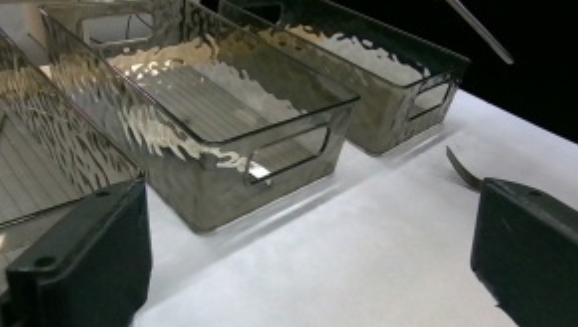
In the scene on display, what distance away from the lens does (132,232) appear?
9.1 cm

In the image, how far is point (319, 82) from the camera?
0.38 metres

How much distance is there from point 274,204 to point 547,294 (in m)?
0.27

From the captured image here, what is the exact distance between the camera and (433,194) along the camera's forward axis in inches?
15.55

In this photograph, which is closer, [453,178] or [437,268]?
[437,268]

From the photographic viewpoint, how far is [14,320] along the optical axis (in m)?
0.07

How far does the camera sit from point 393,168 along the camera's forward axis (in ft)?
1.37

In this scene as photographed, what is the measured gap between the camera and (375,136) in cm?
41.7

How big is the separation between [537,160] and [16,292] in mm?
532

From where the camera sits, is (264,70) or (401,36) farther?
(401,36)

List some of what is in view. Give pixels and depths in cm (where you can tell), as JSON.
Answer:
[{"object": "raised knife", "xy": [465, 12]}, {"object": "fork", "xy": [465, 172], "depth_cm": 42.5}]

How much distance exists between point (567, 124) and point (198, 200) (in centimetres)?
75.4

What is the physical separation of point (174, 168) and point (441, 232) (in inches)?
8.56

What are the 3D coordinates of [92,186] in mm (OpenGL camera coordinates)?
(-129, -15, -280)

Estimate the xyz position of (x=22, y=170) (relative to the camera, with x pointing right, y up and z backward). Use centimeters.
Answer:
(-19.6, -0.5, -31.2)

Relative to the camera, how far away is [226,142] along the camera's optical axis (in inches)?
10.20

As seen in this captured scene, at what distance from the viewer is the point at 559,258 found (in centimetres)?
7.5

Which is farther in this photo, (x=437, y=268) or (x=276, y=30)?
(x=276, y=30)
